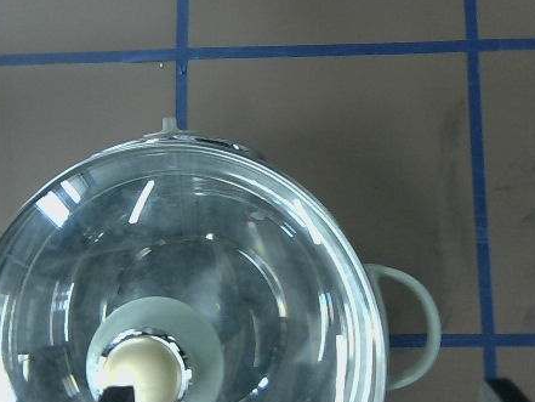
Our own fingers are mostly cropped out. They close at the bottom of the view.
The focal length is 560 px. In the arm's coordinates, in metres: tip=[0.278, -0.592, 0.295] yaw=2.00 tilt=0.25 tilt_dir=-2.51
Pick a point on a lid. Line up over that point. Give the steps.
Lid: at (170, 269)
Spot straight below the gripper: (298, 323)
Gap right in the image ~ -0.091 m
Gap up in the image ~ 0.038 m
Image right, in the arm's axes = (cos(yaw), sin(yaw)) = (cos(2.00), sin(2.00)) = (-0.416, 0.909)
Image up, in the arm's axes = (-sin(yaw), cos(yaw)) = (-0.909, -0.416)
Move = gap right * image right + gap up * image up = -0.091 * (-0.416, 0.909) + 0.038 * (-0.909, -0.416) = (0.003, -0.099) m
New position = tip + move = (0.278, -0.592) + (0.003, -0.099) = (0.281, -0.691) m
Length of the move = sqrt(0.003**2 + (-0.099)**2) = 0.099 m
Lined up before moving (within 0.02 m)? 0.099 >= 0.02, so no
